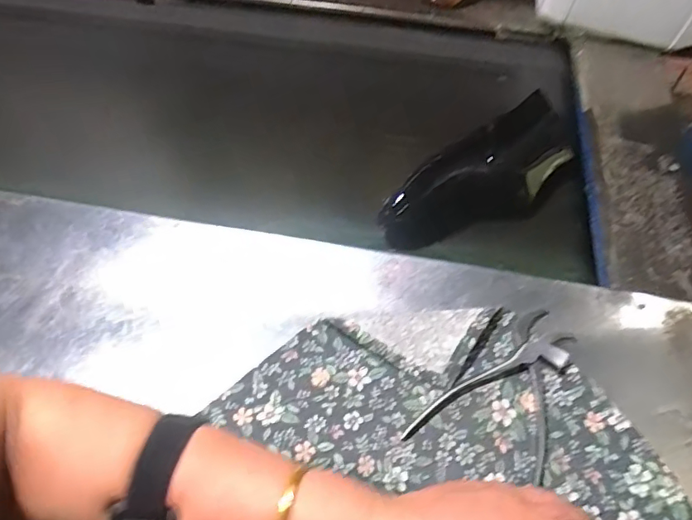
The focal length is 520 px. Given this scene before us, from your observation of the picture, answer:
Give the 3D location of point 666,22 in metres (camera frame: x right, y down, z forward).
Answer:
(0.479, -0.354, 0.775)

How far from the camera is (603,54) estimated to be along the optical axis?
80.7 centimetres

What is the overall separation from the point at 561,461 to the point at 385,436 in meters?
0.150

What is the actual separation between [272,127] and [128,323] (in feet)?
1.863

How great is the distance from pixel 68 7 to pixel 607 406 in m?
0.963

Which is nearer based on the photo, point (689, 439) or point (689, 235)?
point (689, 439)

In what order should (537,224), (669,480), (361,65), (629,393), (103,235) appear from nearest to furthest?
(669,480), (629,393), (103,235), (537,224), (361,65)

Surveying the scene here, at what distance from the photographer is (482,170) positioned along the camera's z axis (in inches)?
23.06

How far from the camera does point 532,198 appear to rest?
617 millimetres

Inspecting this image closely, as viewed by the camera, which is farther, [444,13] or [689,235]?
[444,13]

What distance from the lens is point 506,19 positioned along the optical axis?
85.0 cm

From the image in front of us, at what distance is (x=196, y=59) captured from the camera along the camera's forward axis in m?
0.893

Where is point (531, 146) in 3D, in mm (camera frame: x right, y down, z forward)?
(217, -133, 606)

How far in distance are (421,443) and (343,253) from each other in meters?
0.208

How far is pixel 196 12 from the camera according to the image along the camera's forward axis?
2.968ft

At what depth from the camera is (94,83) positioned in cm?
97.5

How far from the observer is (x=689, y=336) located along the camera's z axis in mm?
511

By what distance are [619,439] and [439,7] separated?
72.8cm

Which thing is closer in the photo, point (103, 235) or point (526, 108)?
point (103, 235)

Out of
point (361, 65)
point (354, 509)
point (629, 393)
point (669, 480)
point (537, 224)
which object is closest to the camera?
point (354, 509)

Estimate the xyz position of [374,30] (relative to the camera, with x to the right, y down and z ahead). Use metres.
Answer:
(0.045, -0.361, 0.815)

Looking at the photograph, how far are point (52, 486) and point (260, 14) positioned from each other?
0.816m

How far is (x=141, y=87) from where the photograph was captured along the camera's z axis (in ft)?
3.245
